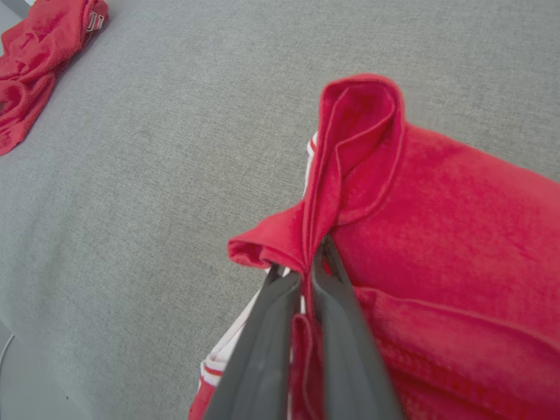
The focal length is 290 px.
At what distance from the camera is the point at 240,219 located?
0.620 feet

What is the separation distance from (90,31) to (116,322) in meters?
0.35

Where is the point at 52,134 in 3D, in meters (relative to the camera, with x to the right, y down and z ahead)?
(-0.233, -0.077, 0.324)

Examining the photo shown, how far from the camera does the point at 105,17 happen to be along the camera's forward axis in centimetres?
37.9

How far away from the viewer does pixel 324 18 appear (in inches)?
9.07

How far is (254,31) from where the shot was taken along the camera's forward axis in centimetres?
25.4

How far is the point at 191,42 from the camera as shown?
0.28 m

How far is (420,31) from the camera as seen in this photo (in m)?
0.19

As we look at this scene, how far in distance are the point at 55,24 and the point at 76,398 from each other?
1.325ft

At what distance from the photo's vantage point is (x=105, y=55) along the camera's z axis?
0.34m

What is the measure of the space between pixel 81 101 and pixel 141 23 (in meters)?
0.11

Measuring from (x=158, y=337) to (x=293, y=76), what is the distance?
202mm

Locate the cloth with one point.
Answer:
[497, 244]

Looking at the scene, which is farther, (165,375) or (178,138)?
(178,138)

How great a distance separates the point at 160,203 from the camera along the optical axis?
0.723 feet

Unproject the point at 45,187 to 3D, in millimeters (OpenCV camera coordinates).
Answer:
(-221, -21, 296)

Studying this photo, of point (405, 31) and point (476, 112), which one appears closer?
point (476, 112)

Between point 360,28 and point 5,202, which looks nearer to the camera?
point 360,28
